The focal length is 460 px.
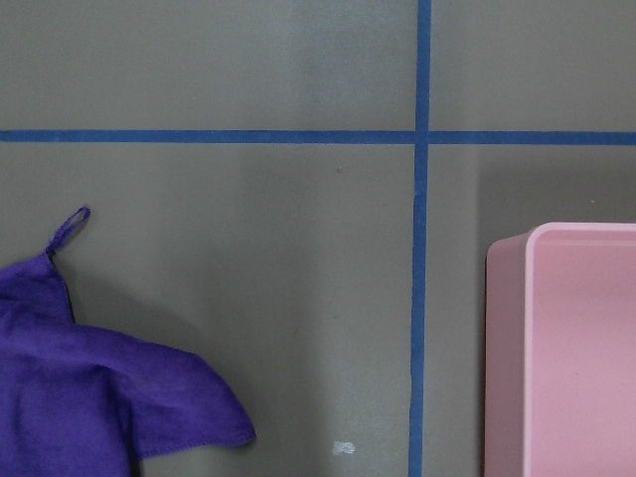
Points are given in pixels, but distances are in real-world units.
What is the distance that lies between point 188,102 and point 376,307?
0.218 metres

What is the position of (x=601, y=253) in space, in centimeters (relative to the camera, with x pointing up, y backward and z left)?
(-1.2, -33.8, -20.8)

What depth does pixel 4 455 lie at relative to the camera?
327 mm

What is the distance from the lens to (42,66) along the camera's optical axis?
0.372 metres

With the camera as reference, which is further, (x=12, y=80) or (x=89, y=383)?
(x=12, y=80)

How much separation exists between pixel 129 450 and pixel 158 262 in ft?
0.479

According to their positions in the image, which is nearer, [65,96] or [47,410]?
[47,410]

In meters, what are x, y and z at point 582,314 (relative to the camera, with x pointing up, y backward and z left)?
(-0.057, -0.338, -0.194)

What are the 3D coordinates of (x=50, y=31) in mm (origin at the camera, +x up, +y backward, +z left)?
(167, -372, 219)

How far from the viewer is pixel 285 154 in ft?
1.175

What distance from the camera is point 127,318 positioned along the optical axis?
36.8cm

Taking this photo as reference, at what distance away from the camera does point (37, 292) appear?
366mm

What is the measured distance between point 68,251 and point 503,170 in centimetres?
34.8

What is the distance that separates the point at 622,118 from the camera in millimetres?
341

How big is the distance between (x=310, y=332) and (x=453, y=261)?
0.122 metres

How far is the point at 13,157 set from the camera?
0.374 metres

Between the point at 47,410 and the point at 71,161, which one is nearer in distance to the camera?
the point at 47,410

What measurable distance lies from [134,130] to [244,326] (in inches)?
7.04

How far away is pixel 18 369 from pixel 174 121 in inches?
8.26

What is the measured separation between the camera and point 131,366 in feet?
1.044

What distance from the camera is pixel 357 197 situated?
13.94 inches
